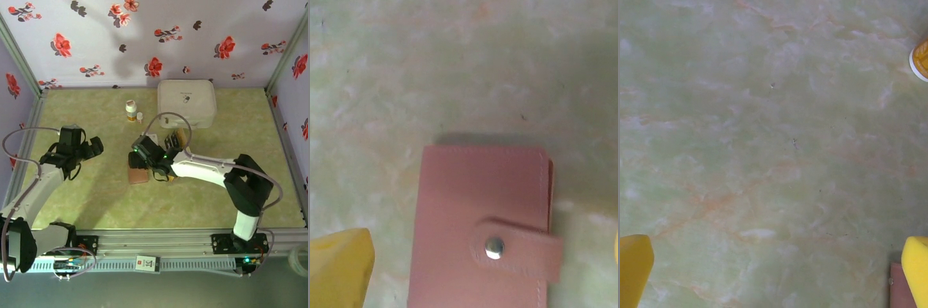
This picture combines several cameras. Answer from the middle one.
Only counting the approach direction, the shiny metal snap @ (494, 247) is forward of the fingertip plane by 4 cm.
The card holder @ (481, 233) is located 7 cm from the end effector's fingertips.
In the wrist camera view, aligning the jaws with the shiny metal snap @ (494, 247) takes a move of 0 cm right and 5 cm down.
